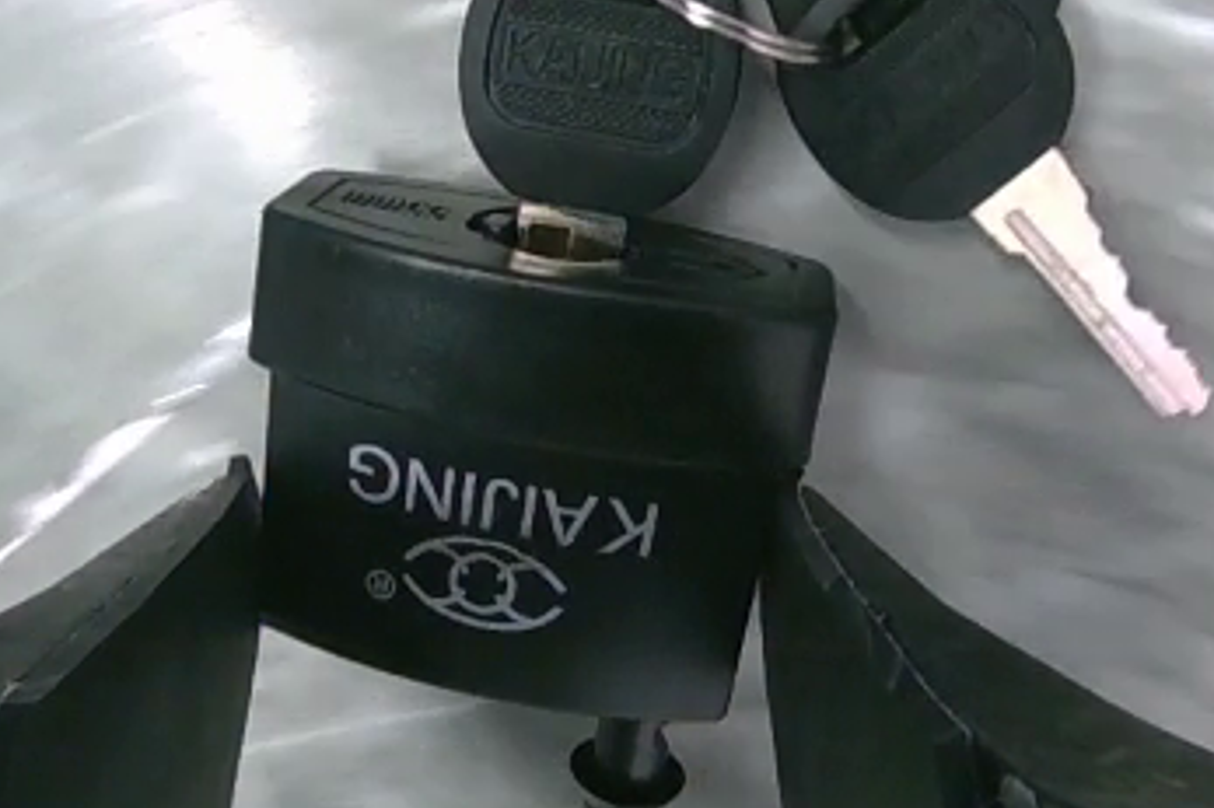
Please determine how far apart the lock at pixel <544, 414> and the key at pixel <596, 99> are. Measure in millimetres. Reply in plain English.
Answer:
Straight line: 31 mm.
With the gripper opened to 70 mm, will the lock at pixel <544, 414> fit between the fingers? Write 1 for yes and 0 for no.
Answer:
1
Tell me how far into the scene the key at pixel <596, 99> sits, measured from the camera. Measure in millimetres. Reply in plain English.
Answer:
Approximately 135 mm.
